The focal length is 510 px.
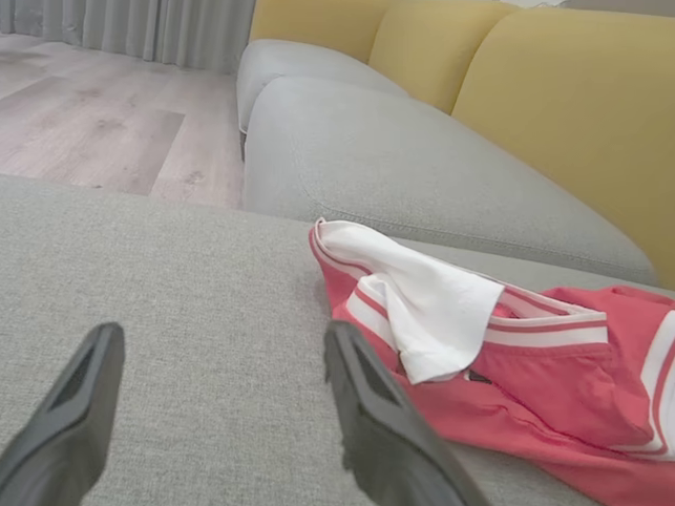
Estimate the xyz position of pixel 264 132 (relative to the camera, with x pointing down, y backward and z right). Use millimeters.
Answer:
(-275, -1190, -169)

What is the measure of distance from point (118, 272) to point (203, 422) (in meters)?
0.139

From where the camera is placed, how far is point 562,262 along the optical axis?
2.536 feet

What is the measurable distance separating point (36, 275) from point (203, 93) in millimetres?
2733

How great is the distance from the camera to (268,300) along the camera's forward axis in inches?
13.33

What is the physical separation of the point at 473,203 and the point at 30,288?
638 mm

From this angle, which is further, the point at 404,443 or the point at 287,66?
the point at 287,66

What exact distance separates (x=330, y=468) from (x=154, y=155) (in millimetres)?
1655

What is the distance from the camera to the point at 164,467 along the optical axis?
0.207 metres

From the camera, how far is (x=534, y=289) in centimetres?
48.0

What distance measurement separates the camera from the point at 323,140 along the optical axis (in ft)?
2.988

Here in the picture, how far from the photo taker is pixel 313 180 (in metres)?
0.766

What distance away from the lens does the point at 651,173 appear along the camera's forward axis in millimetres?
949

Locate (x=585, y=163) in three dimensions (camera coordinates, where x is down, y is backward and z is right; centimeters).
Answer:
(-16.7, -110.6, 46.1)

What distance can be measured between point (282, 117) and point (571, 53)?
0.631m

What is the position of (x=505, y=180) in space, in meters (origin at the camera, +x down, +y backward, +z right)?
(-0.115, -0.911, 0.262)

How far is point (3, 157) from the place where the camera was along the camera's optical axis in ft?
4.442

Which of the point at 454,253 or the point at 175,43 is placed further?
the point at 175,43

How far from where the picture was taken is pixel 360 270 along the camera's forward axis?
328 mm

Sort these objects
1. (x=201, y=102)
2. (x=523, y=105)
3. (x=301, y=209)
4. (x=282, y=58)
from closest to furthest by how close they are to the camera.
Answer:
(x=301, y=209)
(x=523, y=105)
(x=282, y=58)
(x=201, y=102)

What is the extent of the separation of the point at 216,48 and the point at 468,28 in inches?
88.16

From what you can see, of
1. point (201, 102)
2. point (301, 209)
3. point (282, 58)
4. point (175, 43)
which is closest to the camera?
point (301, 209)

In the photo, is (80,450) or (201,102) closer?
(80,450)
